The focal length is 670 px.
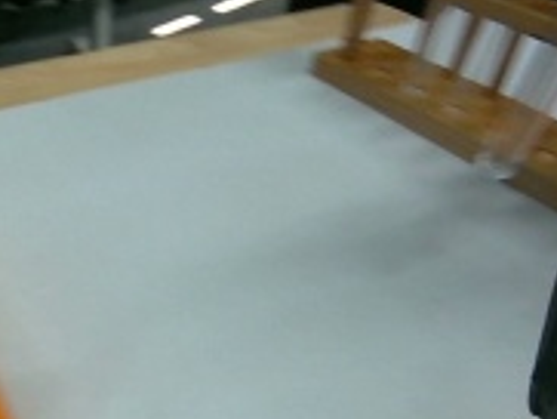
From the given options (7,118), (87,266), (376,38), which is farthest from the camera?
(376,38)

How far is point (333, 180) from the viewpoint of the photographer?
1.231 feet

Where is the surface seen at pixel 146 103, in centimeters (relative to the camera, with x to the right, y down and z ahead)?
(-8.3, -6.6, 41.7)

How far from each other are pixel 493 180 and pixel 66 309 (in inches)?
9.71

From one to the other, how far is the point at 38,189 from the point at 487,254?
0.222 m

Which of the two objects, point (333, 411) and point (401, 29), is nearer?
point (333, 411)

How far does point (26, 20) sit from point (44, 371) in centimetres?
211.0

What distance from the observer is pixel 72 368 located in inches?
9.32

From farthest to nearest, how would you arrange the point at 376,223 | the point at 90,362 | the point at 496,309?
the point at 376,223 → the point at 496,309 → the point at 90,362

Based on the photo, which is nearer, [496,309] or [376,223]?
[496,309]

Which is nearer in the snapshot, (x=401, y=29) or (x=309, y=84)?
(x=309, y=84)

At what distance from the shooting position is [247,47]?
565mm

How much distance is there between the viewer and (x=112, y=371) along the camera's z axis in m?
0.239

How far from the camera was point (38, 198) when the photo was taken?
0.318 metres

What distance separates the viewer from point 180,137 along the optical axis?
388mm

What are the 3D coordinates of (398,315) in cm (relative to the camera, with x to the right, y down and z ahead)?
(4.9, 4.5, 29.3)

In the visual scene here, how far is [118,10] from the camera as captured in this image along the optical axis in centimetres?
228.9

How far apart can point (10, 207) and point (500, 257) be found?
23.6cm

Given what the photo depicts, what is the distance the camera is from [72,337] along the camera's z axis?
24.9 centimetres

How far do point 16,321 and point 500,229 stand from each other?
0.791ft

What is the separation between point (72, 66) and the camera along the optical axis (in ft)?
1.621

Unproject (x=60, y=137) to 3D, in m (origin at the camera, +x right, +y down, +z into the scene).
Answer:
(-0.124, -0.041, 0.368)

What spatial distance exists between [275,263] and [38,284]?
0.350 feet
